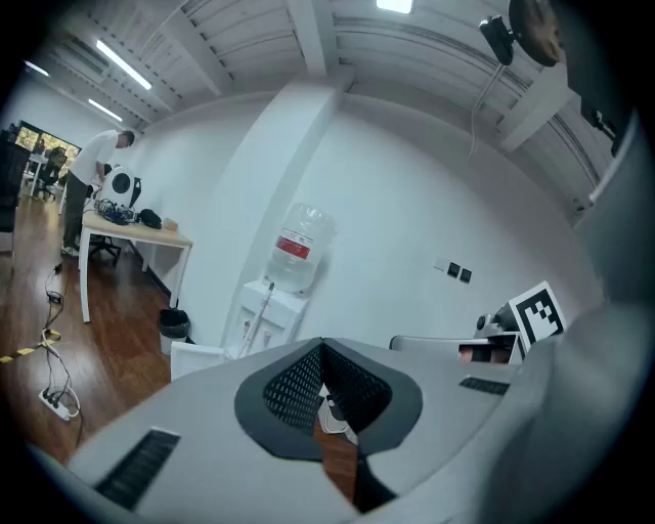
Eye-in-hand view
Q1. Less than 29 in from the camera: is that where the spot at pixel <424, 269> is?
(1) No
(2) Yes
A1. 1

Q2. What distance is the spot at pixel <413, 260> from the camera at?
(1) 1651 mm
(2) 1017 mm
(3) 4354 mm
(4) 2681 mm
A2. 2

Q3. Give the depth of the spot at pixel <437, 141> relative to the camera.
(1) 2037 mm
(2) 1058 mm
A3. 2

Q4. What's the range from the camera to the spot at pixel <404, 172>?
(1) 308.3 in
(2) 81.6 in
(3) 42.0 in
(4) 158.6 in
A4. 3

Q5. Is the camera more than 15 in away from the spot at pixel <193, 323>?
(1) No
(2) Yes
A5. 2

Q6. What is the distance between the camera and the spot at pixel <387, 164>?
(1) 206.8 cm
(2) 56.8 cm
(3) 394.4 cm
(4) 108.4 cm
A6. 4

